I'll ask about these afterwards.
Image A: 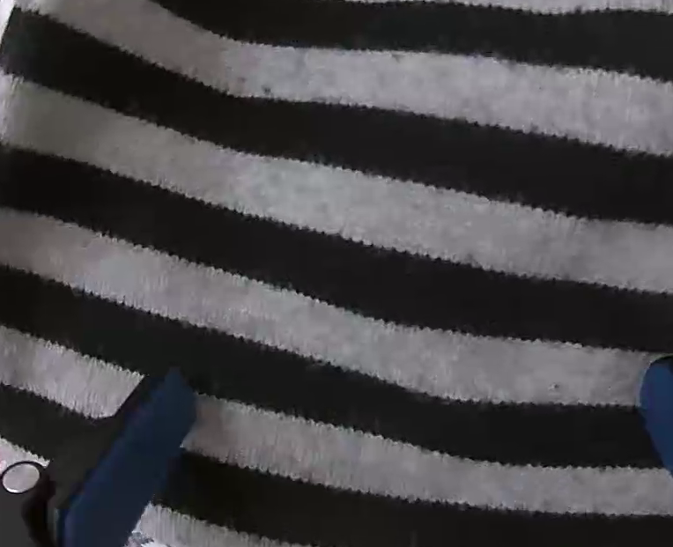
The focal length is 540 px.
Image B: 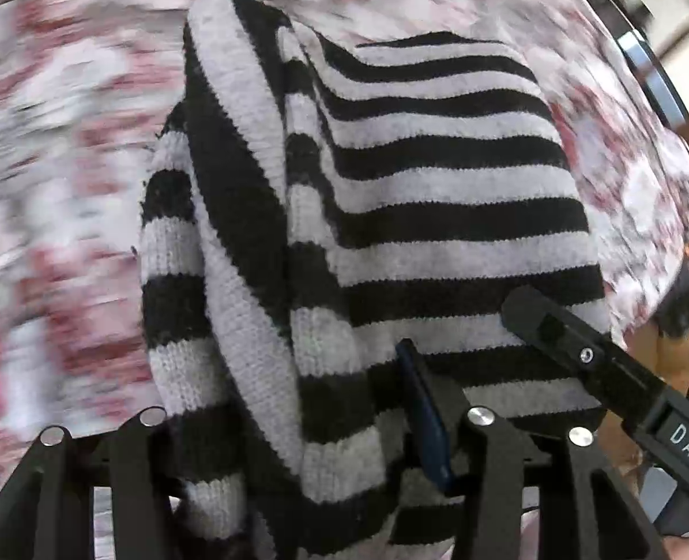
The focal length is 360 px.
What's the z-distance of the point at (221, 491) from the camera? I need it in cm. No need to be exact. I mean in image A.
11

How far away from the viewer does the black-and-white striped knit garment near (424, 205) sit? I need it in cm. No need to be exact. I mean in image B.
12

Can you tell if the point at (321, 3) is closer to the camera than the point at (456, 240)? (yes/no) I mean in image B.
no

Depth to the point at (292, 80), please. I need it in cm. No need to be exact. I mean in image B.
9

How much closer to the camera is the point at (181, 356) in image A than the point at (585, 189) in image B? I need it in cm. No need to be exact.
20

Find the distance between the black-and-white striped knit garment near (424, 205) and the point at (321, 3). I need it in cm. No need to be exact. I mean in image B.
34

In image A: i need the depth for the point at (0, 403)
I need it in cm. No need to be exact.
12

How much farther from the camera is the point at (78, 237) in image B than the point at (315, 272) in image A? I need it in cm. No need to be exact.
5

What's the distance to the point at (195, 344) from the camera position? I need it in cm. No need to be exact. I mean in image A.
12

